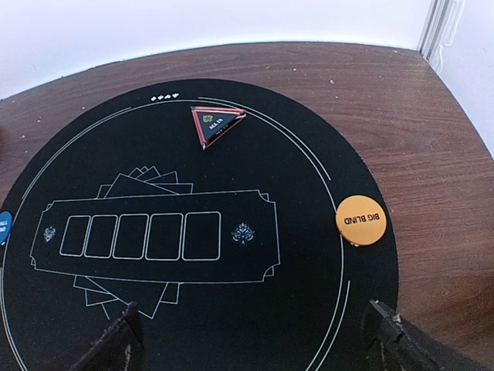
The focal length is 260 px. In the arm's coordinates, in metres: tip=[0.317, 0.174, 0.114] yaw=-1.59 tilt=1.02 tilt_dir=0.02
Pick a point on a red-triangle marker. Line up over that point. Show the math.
Red-triangle marker: pixel (213, 121)
Going straight down, the gripper lands at: (265, 332)
Gap right in the image ≈ -0.050 m
Gap up in the image ≈ 0.217 m
Image right, in the arm's axes = (cos(yaw), sin(yaw)) = (cos(-1.59), sin(-1.59)) = (-0.019, -1.000)
Image up, in the arm's axes = (-sin(yaw), cos(yaw)) = (1.000, -0.019)
Move = gap right × image right + gap up × image up = -0.050 × (-0.019, -1.000) + 0.217 × (1.000, -0.019) = (0.218, 0.046) m
Target = tip + move = (0.317, 0.174) + (0.218, 0.046) = (0.535, 0.220) m
Length of the move = √(0.218² + 0.046²) = 0.223 m
Lined up to begin with (within 0.02 m)? 0.223 ≥ 0.02, so no
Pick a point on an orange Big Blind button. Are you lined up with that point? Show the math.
Orange Big Blind button: pixel (360, 216)
Going straight down, the gripper lands at: (265, 332)
Gap right in the image ≈ 0.089 m
Gap up in the image ≈ 0.092 m
Image right, in the arm's axes = (cos(yaw), sin(yaw)) = (cos(-1.59), sin(-1.59)) = (-0.019, -1.000)
Image up, in the arm's axes = (-sin(yaw), cos(yaw)) = (1.000, -0.019)
Move = gap right × image right + gap up × image up = 0.089 × (-0.019, -1.000) + 0.092 × (1.000, -0.019) = (0.090, -0.091) m
Target = tip + move = (0.317, 0.174) + (0.090, -0.091) = (0.407, 0.083) m
Length of the move = √(0.090² + (-0.091)²) = 0.128 m
Lined up (within 0.02 m)? 0.128 ≥ 0.02, so no
